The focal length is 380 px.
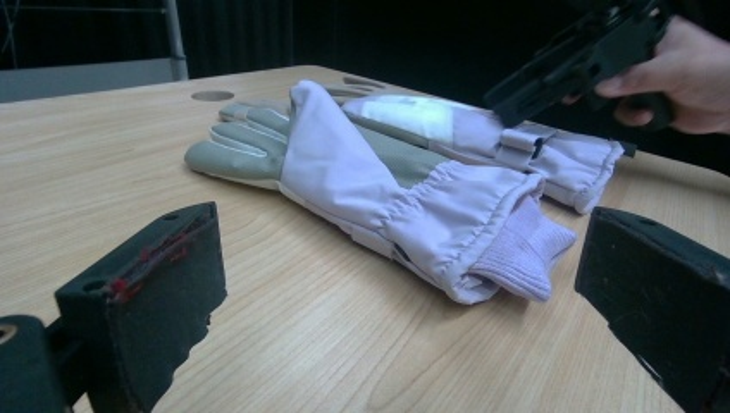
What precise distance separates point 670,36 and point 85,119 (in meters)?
0.501

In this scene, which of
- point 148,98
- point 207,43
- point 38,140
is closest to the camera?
point 38,140

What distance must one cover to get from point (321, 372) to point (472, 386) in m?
0.060

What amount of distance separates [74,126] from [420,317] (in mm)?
356

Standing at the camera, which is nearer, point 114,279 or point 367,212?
point 114,279

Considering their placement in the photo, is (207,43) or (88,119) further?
(207,43)

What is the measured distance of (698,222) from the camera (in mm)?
278

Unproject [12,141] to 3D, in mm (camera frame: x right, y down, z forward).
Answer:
(-284, -52, 300)

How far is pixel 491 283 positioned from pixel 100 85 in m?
1.503

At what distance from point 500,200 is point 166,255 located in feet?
0.522

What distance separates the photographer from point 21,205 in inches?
8.86

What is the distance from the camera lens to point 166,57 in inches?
55.21

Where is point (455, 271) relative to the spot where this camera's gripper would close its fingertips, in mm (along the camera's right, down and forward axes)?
(30, 21, 52)

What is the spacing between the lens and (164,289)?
67 mm

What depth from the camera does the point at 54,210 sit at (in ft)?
0.732

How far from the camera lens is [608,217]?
81 mm

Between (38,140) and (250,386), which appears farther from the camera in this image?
(38,140)

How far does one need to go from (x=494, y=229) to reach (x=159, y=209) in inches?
7.89

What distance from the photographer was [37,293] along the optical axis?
16.8 cm

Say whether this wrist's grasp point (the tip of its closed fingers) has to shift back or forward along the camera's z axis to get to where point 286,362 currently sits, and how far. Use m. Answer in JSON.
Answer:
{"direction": "forward", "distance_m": 0.035}

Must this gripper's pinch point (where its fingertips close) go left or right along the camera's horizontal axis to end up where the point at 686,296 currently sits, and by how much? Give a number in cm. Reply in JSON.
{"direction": "right", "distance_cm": 4.6}

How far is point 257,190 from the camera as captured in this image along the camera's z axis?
265 mm

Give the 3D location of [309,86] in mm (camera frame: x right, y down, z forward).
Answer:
(-38, -82, 255)

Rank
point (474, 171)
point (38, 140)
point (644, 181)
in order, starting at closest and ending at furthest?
point (474, 171)
point (38, 140)
point (644, 181)

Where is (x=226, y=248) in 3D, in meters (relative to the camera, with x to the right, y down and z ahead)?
(-0.077, 0.023, 0.207)

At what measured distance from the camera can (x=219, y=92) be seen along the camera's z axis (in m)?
0.477

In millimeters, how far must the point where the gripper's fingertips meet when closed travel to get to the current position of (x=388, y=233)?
80
